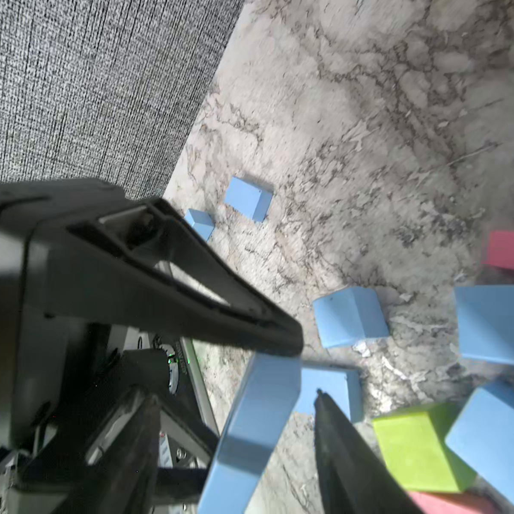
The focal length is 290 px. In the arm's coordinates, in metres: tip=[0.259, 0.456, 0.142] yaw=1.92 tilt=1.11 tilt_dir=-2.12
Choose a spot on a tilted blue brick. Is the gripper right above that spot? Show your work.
Tilted blue brick: pixel (251, 426)
Where the gripper would land: (409, 386)
Offset right in the picture ≈ 0.008 m (measured in the arm's xy plane; from this camera angle, the point appears left of the landing spot)
Offset up in the picture ≈ -0.002 m
Picture right, in the arm's axes = (cos(yaw), sin(yaw)) = (cos(1.92), sin(1.92)) = (-0.342, 0.940)
Picture up, in the arm's axes = (-sin(yaw), cos(yaw)) = (-0.940, -0.342)
Move = offset right * picture right + offset up * picture up = 0.008 * (-0.342, 0.940) + (-0.002) * (-0.940, -0.342) = (-0.001, 0.008) m
Target = tip + move = (0.259, 0.456) + (-0.001, 0.008) = (0.258, 0.464) m
Distance to move = sqrt((-0.001)^2 + 0.008^2) = 0.008 m
Lined up (within 0.02 m)? 0.008 < 0.02, so yes
